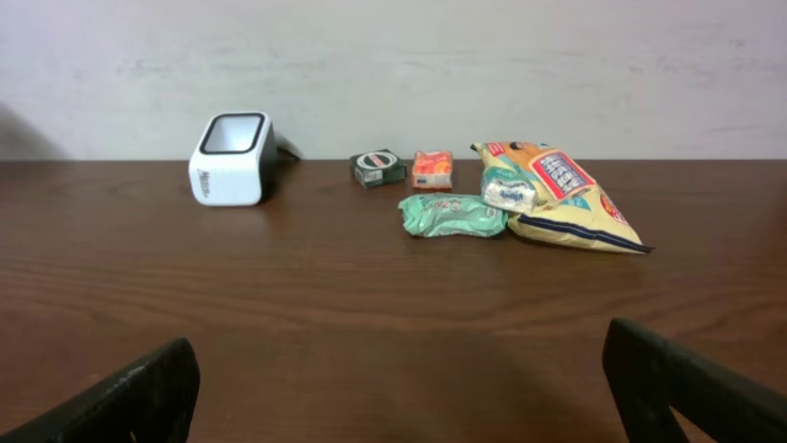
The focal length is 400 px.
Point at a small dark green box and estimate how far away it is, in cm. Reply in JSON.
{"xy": [378, 167], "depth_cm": 52.0}
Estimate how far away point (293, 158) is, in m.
0.620
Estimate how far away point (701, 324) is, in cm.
31.5
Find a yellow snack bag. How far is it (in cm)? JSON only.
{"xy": [574, 219], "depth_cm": 37.4}
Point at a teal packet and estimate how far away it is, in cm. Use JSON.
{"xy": [440, 214], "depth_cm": 41.3}
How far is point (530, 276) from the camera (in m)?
0.371
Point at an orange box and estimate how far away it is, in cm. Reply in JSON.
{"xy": [433, 167], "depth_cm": 50.2}
